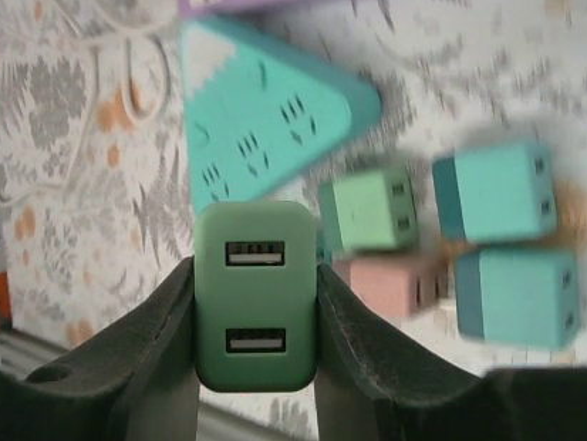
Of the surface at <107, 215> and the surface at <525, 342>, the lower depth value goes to the surface at <525, 342>.
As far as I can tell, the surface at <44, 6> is 586 mm from the camera.
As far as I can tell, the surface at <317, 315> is 115 mm from the camera.
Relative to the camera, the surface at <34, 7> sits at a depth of 604 mm.
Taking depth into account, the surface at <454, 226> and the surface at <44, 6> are 530 mm apart.
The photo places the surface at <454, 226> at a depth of 258 mm.
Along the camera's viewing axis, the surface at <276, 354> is 85 mm out.
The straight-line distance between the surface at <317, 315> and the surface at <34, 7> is 627 mm.
